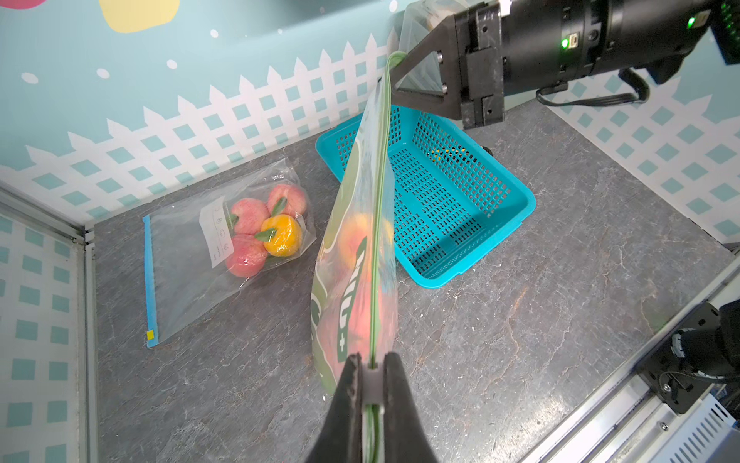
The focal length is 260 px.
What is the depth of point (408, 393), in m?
0.075
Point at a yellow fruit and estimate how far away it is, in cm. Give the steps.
Location: (283, 245)
Endpoints: (279, 214), (286, 256)
Size in the image = √((286 − 279)² + (256 − 214)²) = 43 px
Real size ≈ 7.2 cm
Depth = focal length × real size ÷ size in the image = 260 × 7.2 ÷ 43 = 43.5 cm
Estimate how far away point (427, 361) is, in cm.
42.0
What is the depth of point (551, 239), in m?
0.522
